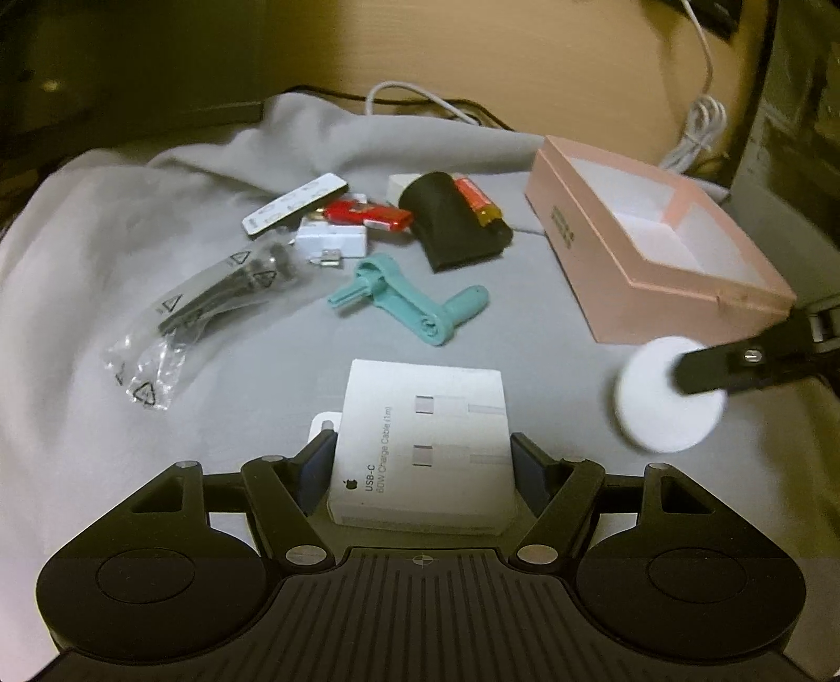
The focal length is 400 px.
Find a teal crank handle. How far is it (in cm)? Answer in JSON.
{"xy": [415, 302], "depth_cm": 21.7}
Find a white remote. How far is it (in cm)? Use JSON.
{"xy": [294, 202], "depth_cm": 27.9}
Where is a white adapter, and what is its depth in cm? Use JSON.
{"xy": [331, 242], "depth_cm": 25.7}
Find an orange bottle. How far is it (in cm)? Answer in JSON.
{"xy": [475, 202], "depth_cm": 29.5}
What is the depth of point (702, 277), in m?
0.204
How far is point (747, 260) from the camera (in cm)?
27.4
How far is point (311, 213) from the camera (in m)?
0.276
